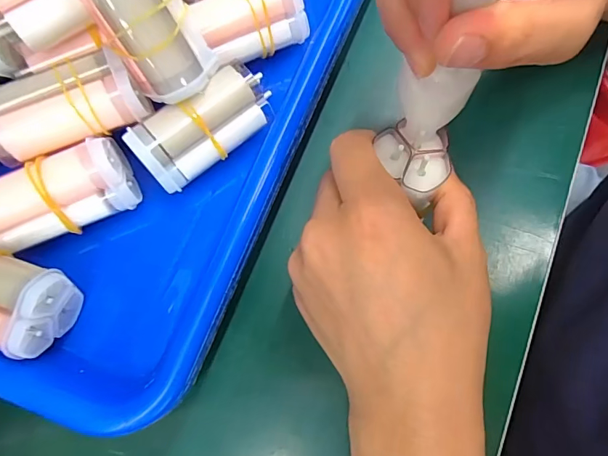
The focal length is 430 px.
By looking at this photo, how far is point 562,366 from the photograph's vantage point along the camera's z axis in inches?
8.20

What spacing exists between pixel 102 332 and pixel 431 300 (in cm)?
14.6

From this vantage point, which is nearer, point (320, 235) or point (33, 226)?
point (320, 235)

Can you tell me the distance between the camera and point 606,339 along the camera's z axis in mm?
189

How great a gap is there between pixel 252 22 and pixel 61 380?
18.3 cm

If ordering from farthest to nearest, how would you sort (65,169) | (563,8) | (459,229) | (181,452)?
(181,452)
(65,169)
(459,229)
(563,8)

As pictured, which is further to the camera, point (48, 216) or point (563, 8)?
point (48, 216)

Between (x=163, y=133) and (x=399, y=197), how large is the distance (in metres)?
0.111

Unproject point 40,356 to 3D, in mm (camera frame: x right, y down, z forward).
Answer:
(-110, 54, 191)

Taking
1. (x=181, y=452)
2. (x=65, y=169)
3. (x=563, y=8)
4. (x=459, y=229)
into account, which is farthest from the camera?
(x=181, y=452)

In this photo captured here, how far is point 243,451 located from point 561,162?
23.6 centimetres

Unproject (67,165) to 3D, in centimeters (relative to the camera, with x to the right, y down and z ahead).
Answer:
(-10.1, -2.7, 19.5)

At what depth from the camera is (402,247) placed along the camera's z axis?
145mm

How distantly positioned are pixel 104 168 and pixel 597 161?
28.49 inches

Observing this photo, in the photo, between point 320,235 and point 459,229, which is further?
point 459,229

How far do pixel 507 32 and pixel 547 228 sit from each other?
15.5 centimetres

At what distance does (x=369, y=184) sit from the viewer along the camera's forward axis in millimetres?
152

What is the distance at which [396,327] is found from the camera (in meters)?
0.146

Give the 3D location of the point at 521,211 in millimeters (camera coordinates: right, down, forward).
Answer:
(131, -10, 251)

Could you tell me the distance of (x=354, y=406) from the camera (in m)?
0.164

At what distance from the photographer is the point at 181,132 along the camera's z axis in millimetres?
199

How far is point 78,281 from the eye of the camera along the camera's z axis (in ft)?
0.689

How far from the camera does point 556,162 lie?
24.2 cm
